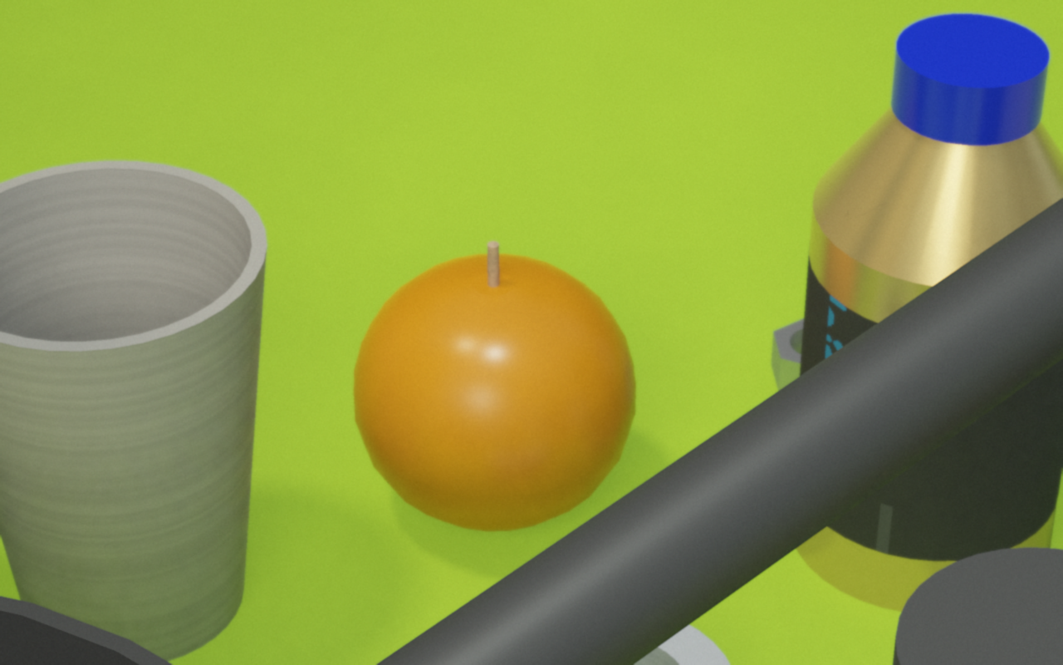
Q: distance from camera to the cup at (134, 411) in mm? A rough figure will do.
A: 497mm
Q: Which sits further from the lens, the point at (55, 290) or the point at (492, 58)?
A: The point at (492, 58)
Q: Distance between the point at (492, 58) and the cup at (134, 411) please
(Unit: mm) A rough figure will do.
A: 282mm
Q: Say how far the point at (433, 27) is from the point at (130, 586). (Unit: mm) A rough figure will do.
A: 286mm
